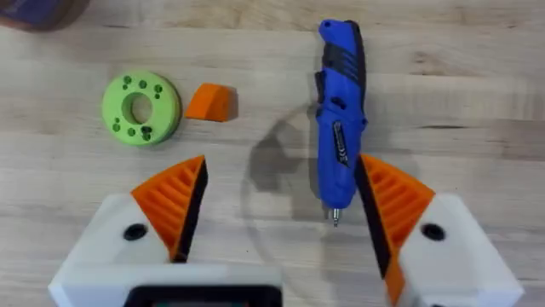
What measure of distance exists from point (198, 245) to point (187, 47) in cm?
24.5

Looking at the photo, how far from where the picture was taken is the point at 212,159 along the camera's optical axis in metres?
0.38

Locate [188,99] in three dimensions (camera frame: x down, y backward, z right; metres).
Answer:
(-0.060, -0.380, -0.107)

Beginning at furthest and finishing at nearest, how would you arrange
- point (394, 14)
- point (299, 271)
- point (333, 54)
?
point (299, 271)
point (394, 14)
point (333, 54)

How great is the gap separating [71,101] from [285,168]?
281 mm

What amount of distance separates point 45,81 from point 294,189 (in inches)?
13.40

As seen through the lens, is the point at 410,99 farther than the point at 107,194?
No

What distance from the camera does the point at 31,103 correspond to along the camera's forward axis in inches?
15.55

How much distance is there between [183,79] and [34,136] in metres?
0.21

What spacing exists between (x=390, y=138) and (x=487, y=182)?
123 mm

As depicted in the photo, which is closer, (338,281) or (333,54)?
(333,54)

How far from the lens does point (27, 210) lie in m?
0.41

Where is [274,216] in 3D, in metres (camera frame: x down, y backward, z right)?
(0.083, -0.382, -0.002)

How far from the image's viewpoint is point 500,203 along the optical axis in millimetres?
362

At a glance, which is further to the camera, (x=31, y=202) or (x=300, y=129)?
(x=31, y=202)

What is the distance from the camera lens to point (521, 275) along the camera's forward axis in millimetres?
366

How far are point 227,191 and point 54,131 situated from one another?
234mm

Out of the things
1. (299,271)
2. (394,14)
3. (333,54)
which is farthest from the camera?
(299,271)

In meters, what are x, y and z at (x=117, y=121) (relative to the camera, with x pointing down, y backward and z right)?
(-0.032, -0.373, -0.190)

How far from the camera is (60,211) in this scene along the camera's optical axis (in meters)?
0.40

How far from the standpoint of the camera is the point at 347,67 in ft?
1.08

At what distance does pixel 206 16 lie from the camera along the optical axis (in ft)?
1.22

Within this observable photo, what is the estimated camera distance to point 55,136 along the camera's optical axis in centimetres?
39.6
